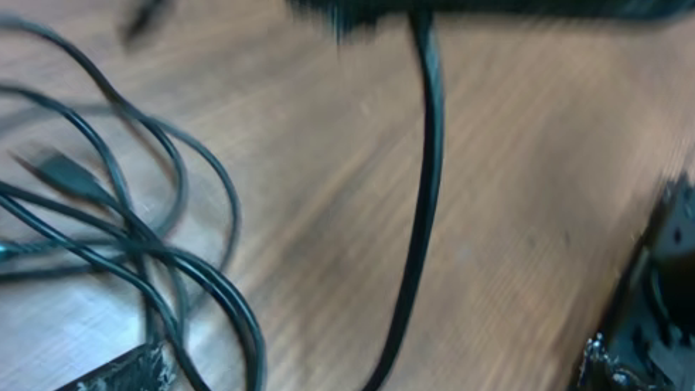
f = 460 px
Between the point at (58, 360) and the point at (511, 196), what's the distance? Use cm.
29.0 cm

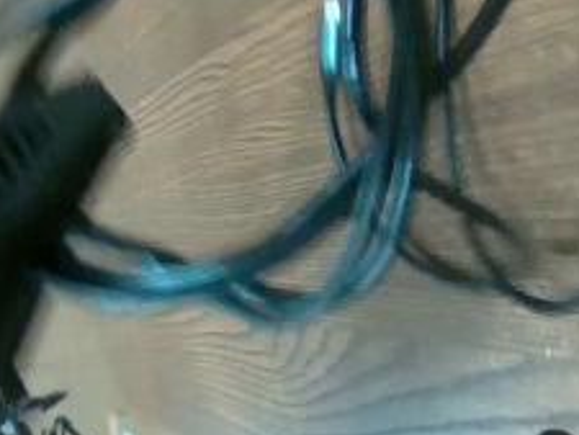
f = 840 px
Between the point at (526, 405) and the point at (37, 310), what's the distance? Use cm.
17.4 cm

